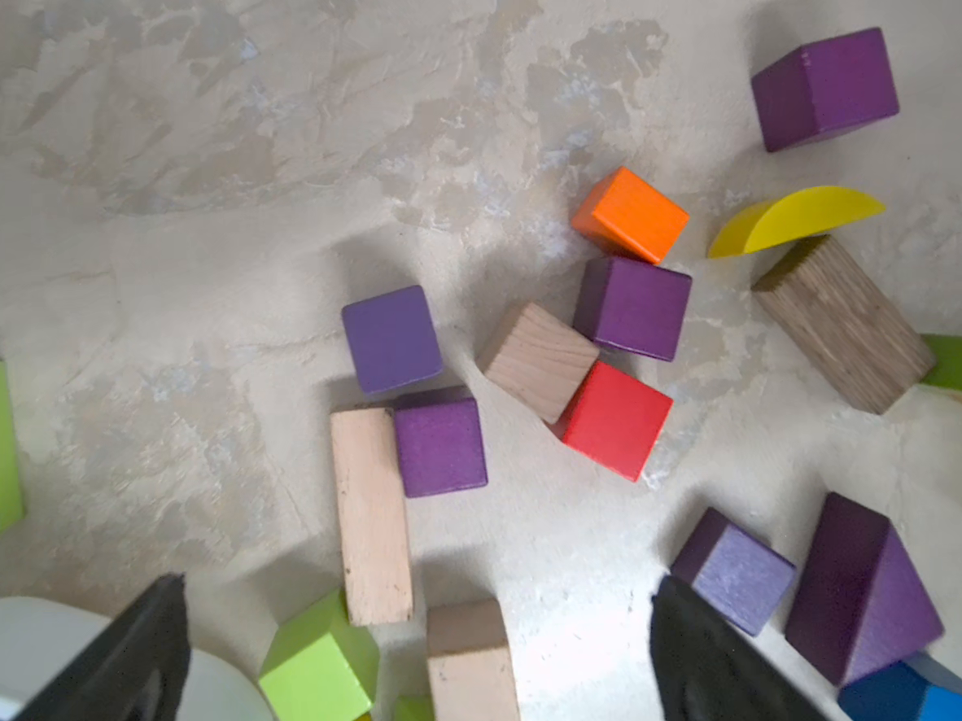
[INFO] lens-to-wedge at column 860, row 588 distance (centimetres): 19
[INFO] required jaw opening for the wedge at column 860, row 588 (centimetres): 5
